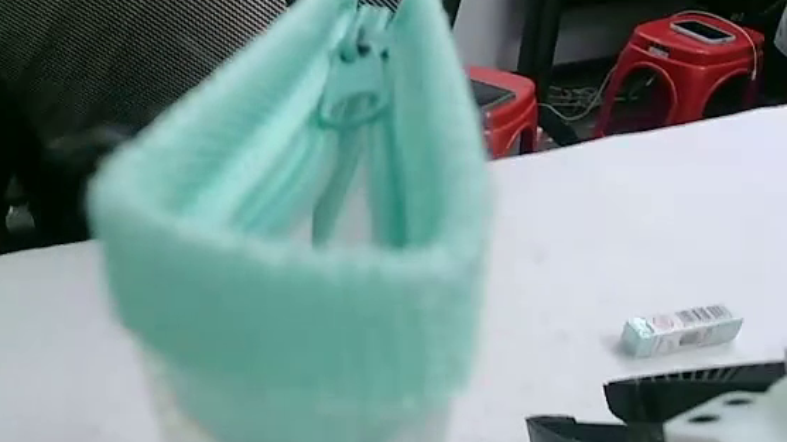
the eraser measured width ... 2 cm.
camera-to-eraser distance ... 33 cm.
